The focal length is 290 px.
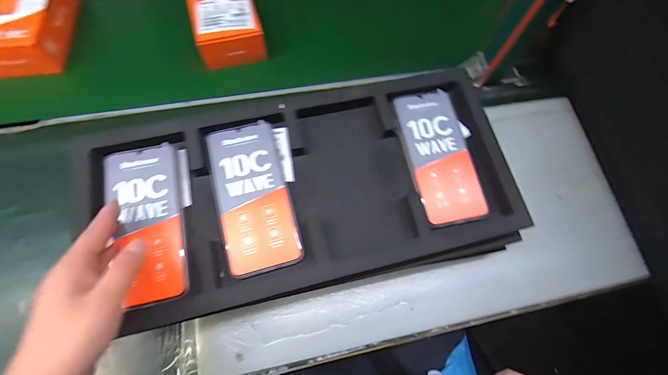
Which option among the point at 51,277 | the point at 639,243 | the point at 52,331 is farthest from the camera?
the point at 639,243

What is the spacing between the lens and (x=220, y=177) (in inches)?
13.13

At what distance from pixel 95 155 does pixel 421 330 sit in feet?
1.447

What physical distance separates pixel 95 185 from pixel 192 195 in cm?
9.8

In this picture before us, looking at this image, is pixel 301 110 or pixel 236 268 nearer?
pixel 236 268

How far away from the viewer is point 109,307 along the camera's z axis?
20.7 cm

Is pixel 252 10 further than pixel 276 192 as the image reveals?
Yes

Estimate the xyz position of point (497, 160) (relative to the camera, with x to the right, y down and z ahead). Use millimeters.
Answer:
(201, -33, 361)

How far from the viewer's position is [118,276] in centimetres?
21.9

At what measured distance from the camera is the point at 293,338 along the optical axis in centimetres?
36.9

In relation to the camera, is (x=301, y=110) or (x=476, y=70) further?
(x=476, y=70)

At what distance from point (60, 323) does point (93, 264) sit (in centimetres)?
4.7

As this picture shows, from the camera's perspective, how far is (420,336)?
1.262 feet

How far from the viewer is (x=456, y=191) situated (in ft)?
1.153

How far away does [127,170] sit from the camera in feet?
1.083

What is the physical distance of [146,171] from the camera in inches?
13.06

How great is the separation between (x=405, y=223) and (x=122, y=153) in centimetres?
33.1

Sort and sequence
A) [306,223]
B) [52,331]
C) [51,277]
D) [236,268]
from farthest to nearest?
[306,223]
[236,268]
[51,277]
[52,331]

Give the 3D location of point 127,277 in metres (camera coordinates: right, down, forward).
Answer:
(-0.156, 0.068, 0.222)

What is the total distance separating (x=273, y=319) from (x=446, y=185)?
0.273 metres

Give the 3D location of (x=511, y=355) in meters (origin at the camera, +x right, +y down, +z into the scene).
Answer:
(0.468, 0.443, 0.776)

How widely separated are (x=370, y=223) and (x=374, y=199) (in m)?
0.028

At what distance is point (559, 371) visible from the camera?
0.712 meters
